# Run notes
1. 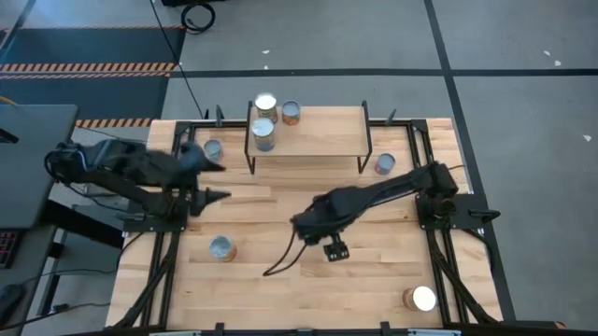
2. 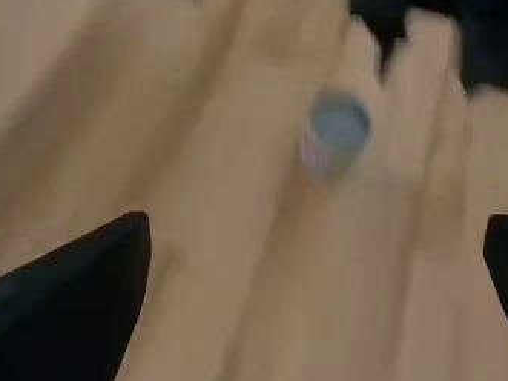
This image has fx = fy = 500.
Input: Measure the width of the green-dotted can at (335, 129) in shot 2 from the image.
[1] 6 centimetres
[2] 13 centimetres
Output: [1] 6 centimetres
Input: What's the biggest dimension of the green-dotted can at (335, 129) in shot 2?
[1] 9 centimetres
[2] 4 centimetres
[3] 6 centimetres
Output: [1] 9 centimetres
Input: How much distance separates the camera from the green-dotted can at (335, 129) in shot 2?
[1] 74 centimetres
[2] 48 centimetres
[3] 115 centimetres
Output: [2] 48 centimetres
